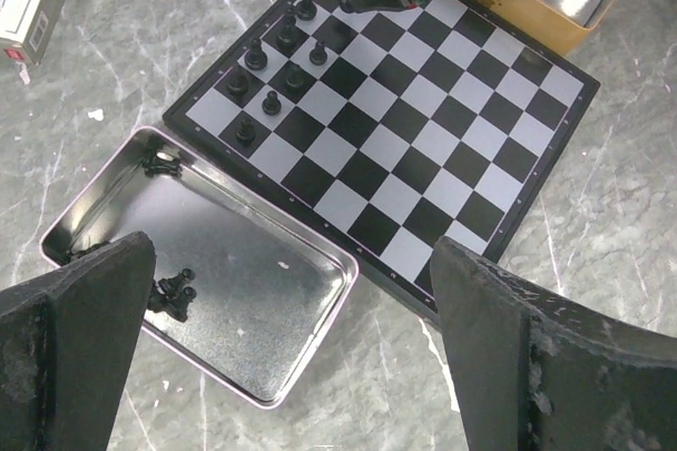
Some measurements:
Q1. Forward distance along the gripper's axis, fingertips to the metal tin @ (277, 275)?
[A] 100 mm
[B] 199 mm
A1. A

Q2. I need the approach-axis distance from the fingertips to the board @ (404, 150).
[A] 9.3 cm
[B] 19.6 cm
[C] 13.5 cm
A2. B

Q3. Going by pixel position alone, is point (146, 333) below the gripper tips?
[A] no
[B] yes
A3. B

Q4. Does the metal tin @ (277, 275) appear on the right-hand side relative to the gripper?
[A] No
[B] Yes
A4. A

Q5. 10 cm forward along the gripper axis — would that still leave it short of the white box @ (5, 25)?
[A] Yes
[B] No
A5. A

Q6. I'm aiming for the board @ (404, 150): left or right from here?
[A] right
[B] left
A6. A

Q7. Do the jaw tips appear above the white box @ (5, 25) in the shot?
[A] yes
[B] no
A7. B

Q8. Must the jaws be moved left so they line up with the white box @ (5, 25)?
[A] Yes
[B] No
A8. A

